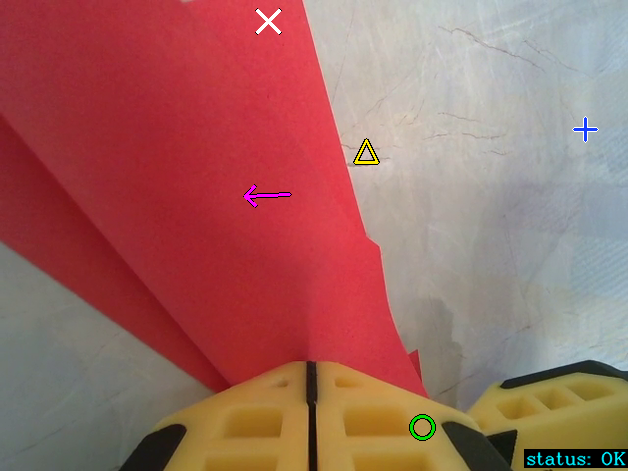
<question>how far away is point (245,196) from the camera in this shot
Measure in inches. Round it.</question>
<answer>3 in</answer>
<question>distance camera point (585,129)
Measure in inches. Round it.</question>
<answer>7 in</answer>
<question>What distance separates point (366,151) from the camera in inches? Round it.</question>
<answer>4 in</answer>
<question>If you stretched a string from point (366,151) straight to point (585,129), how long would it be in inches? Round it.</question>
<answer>6 in</answer>
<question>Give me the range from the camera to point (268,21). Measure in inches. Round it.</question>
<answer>3 in</answer>
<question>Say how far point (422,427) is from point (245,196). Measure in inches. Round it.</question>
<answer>2 in</answer>
